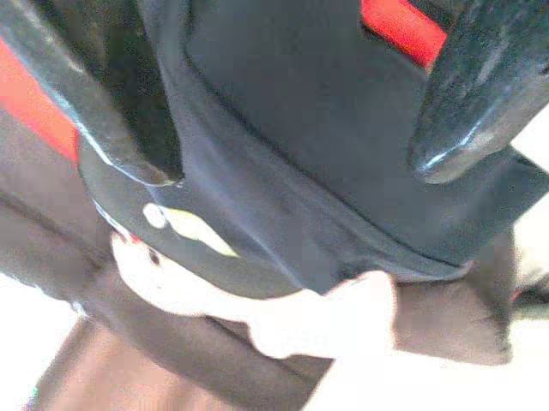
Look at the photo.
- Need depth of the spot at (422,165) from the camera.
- 0.091 metres, roughly.
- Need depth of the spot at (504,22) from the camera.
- I'd say 0.061 metres.
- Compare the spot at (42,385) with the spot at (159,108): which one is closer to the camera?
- Pretty sure it's the spot at (159,108).
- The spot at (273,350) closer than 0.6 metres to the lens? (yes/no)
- No
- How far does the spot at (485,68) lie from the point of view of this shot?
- That's 0.064 metres.
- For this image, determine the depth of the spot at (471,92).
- Around 0.068 metres.
